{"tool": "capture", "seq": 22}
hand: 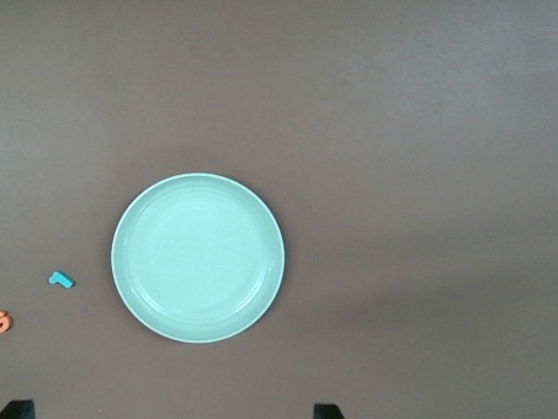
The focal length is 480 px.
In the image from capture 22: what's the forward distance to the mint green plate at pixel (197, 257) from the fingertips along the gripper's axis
40.9 cm
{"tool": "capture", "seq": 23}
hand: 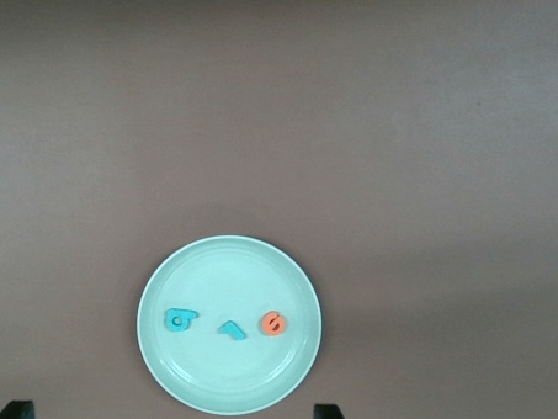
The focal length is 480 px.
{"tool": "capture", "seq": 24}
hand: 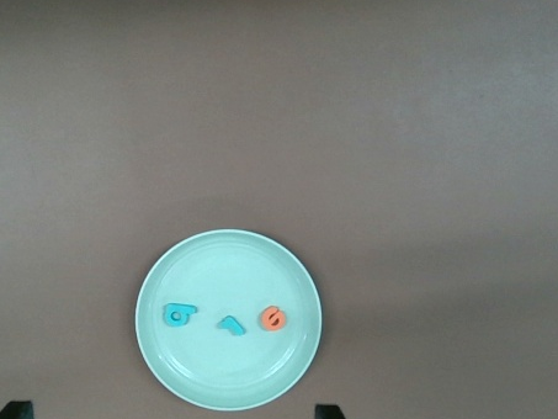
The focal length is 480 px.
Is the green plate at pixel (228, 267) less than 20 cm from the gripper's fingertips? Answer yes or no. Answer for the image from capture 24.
no
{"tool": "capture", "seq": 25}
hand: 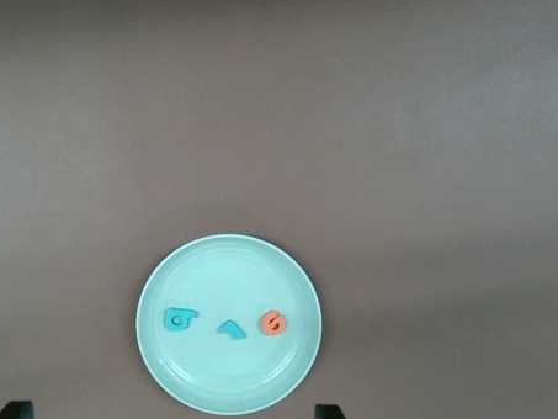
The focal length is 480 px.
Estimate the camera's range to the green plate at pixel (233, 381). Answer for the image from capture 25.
53.8 cm
